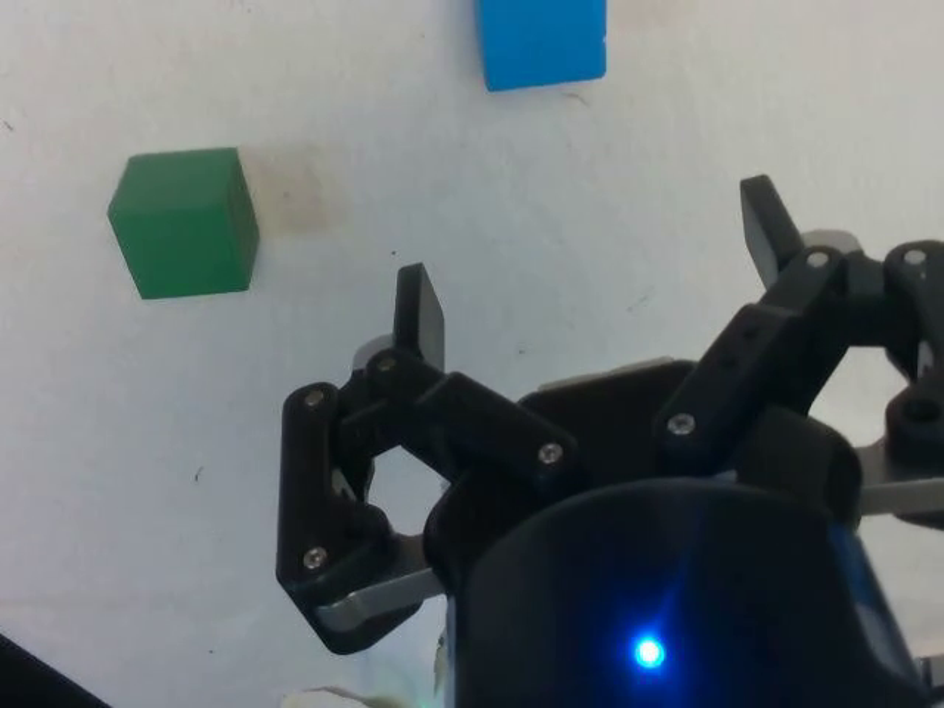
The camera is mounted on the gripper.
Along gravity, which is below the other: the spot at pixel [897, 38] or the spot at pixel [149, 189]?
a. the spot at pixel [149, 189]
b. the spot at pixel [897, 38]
b
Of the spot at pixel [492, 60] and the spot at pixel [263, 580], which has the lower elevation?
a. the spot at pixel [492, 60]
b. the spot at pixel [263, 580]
b
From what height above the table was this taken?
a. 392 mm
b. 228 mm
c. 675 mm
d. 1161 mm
a
